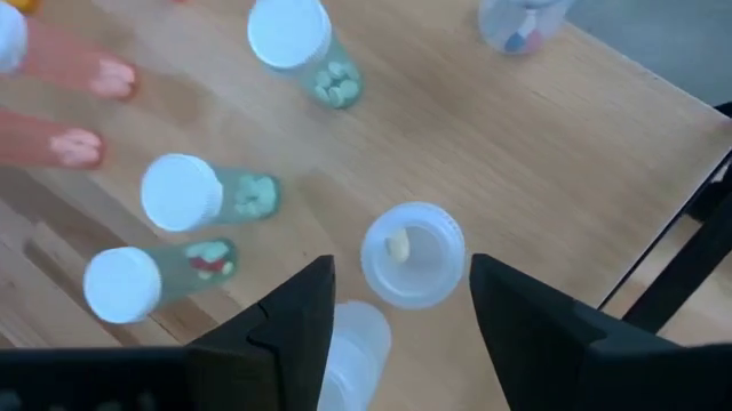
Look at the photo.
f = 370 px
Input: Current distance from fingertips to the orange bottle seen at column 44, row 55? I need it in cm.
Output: 17.1 centimetres.
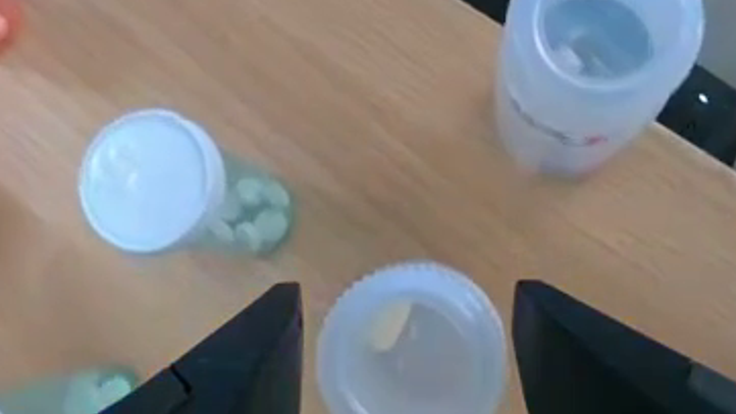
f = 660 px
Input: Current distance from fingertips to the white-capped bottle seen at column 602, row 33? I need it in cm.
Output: 5.5 centimetres.
